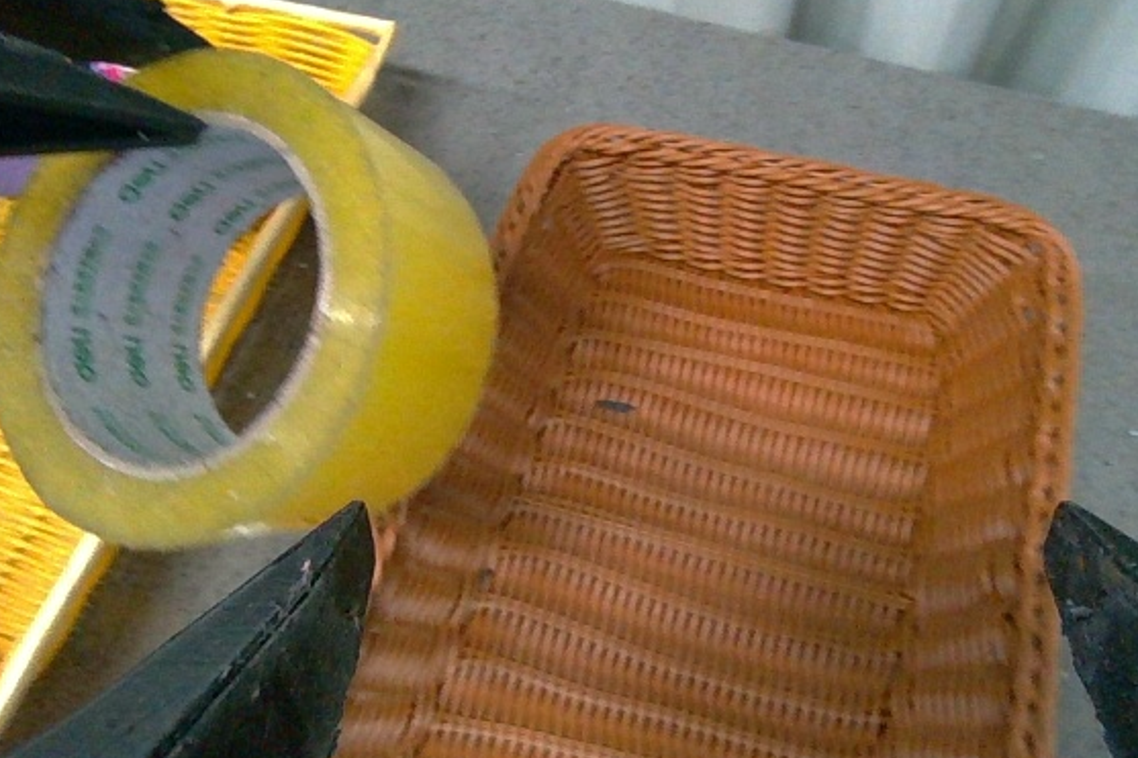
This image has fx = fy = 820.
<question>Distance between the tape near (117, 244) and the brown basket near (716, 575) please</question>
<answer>Around 245 mm.</answer>
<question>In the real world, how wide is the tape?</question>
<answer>I'd say 118 mm.</answer>
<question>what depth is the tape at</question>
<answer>I'd estimate 201 mm.</answer>
